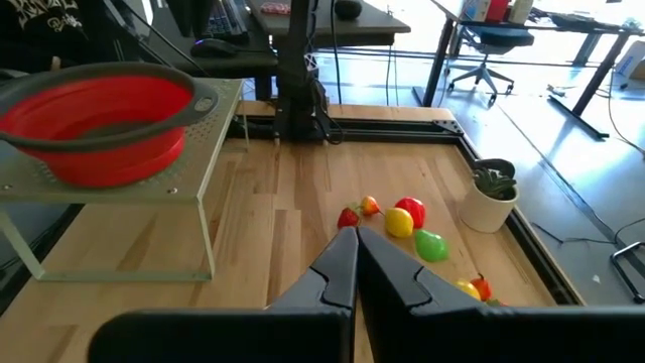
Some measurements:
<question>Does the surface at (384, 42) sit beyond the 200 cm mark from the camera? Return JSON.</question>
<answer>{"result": false}</answer>
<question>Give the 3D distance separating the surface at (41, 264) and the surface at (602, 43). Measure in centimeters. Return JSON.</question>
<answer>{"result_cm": 477.2}</answer>
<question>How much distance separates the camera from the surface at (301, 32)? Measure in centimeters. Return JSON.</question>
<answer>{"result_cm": 60.8}</answer>
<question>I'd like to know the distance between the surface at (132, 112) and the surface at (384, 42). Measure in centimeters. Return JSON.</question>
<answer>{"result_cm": 80.3}</answer>
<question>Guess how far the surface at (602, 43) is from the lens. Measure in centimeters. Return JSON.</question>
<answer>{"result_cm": 346.5}</answer>
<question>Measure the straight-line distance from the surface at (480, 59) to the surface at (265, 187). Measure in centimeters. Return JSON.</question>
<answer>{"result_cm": 356.9}</answer>
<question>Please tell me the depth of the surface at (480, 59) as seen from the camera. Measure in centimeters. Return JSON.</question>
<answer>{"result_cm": 344.4}</answer>
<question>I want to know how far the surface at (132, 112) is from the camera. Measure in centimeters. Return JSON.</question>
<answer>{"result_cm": 43.7}</answer>
